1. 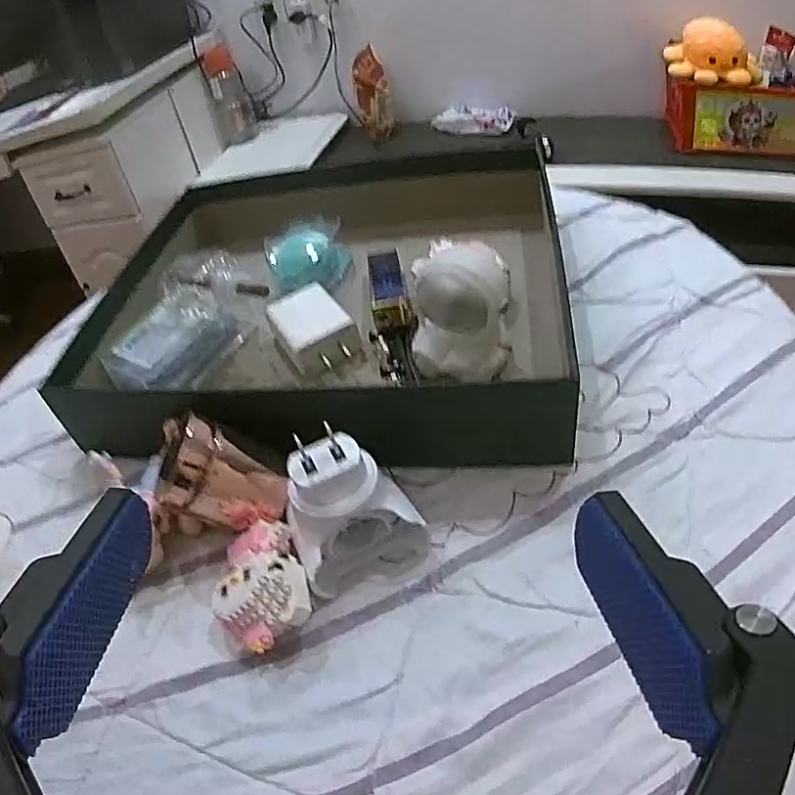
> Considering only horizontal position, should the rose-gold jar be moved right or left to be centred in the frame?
right
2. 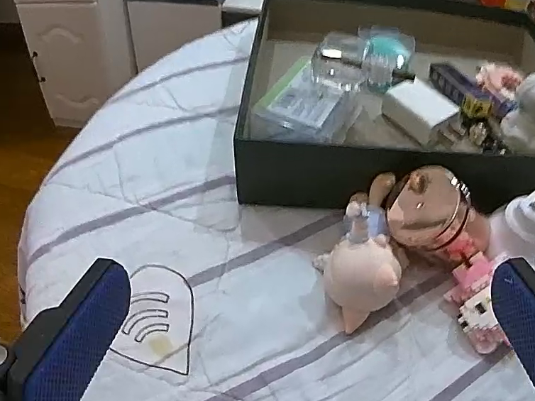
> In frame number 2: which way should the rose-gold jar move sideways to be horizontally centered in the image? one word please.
left
